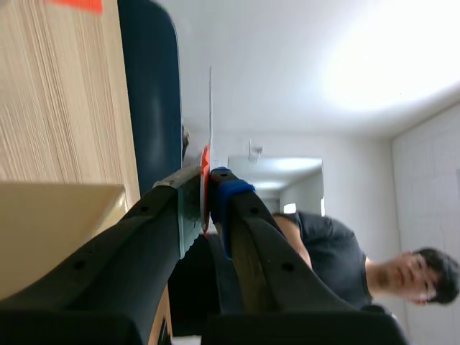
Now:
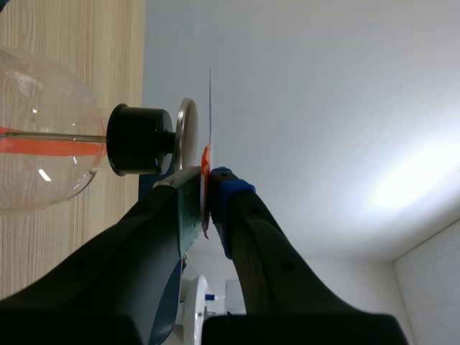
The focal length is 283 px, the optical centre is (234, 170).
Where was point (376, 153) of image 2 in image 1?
[398, 17]
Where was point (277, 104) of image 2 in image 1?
out of view
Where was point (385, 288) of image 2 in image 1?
[377, 164]
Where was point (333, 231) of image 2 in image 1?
[336, 109]
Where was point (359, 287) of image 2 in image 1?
[353, 162]
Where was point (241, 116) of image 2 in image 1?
out of view
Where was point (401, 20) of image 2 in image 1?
out of view
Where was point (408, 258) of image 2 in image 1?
[405, 136]
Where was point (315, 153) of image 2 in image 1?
[328, 17]
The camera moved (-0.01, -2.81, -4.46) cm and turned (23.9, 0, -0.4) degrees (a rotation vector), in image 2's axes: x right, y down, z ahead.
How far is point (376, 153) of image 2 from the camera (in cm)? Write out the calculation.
Match in image 1: (398, 17)
Lens distortion: small
Corrected for the turn = (398, 17) rotated by (-23.9, 0, 0.4) degrees = (379, 149)
Shift in y = 149 - 153 = -4 px, too small to triangulate
Depth by eye: about 144.2 cm
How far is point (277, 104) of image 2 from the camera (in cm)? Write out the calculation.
Match in image 1: out of view, so can't triangulate
Depth by eye: about 120.7 cm
